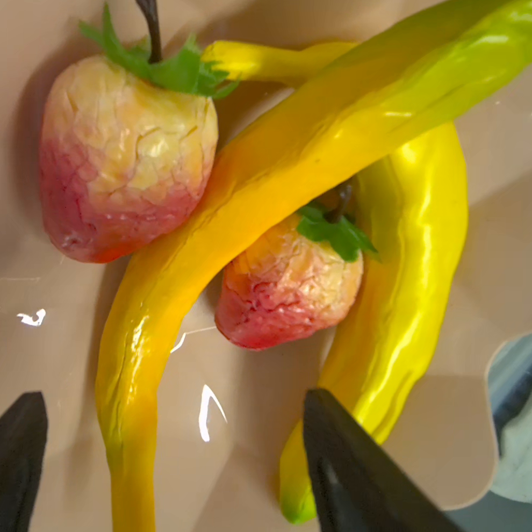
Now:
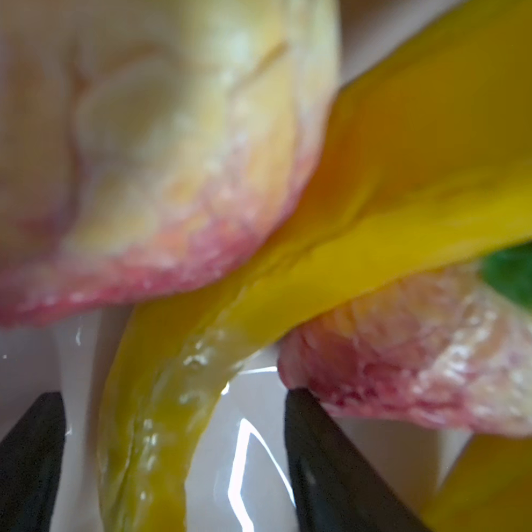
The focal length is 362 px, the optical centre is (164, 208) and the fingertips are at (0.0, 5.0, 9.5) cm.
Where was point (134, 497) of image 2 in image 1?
[125, 391]
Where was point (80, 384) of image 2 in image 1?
[83, 337]
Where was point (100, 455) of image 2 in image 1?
[99, 376]
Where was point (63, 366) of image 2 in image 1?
[74, 327]
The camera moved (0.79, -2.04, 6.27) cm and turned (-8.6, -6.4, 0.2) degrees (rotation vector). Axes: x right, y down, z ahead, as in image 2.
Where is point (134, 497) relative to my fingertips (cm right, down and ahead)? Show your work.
Match in image 1: (125, 391)
Lens distortion: small
With the camera's turn undone = (125, 391) rotated by (8.6, 6.4, -0.2) degrees = (167, 326)
Disparity in y = 326 - 497 = -171 px
Pixels from centre = 326 - 208 = 118 px
Depth = (focal length × move down - pixels from centre × move ahead) / disparity = (362 × (-2.04) - 118 × 6.27) / (-171) = (-738.48 - 739.86) / (-171) = -1478.34 / (-171) = 8.6 cm
Right of the camera ≈ -0.7 cm
Down from the camera ≈ 6.5 cm
From the fingertips = (right, down, depth) - fingertips = (-0.7, 6.5, 8.6) - (0.0, 5.0, 9.5) = (-0.7, 1.5, -0.9) cm
Between the fingers? yes
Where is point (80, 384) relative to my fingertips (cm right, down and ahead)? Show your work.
Match in image 1: (83, 337)
Lens distortion: small
With the camera's turn undone = (83, 337) rotated by (8.6, 6.4, -0.2) degrees = (127, 277)
Disparity in y = 277 - 384 = -107 px
Pixels from centre = 277 - 208 = 69 px
Depth = (focal length × move down - pixels from centre × move ahead) / disparity = (362 × (-2.04) - 69 × 6.27) / (-107) = (-738.48 - 432.63) / (-107) = -1171.11 / (-107) = 10.9 cm
Right of the camera ≈ -2.5 cm
Down from the camera ≈ 5.0 cm
From the fingertips = (right, down, depth) - fingertips = (-2.5, 5.0, 10.9) - (0.0, 5.0, 9.5) = (-2.5, 0.0, 1.4) cm
Between the fingers? maybe
